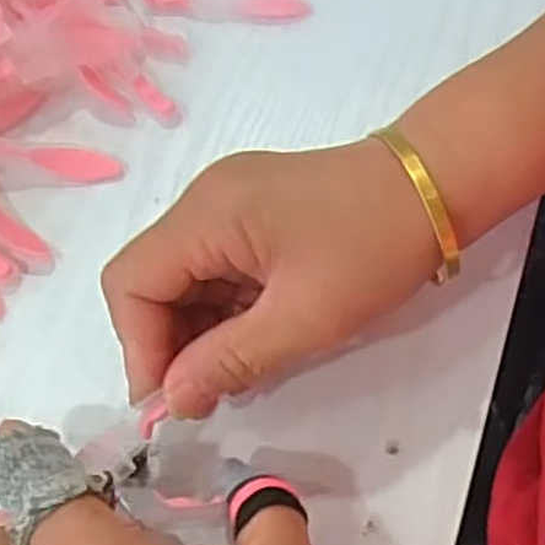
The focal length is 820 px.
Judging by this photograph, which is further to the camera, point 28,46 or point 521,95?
point 28,46

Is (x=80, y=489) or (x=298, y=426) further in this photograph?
(x=298, y=426)

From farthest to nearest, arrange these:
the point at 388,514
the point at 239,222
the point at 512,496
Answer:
the point at 512,496 → the point at 388,514 → the point at 239,222

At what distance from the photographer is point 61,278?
32.9 centimetres

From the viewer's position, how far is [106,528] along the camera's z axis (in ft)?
0.747

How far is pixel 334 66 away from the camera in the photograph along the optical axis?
14.44 inches

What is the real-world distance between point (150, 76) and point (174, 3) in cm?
4.4

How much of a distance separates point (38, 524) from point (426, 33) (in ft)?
0.845

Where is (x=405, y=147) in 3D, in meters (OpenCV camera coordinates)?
(0.042, -0.039, 0.251)

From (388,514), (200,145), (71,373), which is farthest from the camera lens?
(200,145)

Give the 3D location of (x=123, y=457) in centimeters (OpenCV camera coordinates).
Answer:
(-4.5, 5.7, 26.5)

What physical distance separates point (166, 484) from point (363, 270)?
0.356 feet

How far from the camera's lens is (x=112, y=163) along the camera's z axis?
0.347 metres

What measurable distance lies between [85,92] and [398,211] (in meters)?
0.185

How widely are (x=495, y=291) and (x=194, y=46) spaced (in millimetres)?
179

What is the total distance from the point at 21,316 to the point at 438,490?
0.551 feet

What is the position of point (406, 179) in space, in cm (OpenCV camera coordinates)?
(4.0, -2.8, 24.0)

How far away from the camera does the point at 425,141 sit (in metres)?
0.252

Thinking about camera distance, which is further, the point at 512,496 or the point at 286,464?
the point at 512,496

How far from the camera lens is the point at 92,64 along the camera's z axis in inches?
14.38

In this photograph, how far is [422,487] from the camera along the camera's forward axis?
277 millimetres

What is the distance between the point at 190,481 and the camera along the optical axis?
289 mm

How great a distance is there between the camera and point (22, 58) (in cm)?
35.1
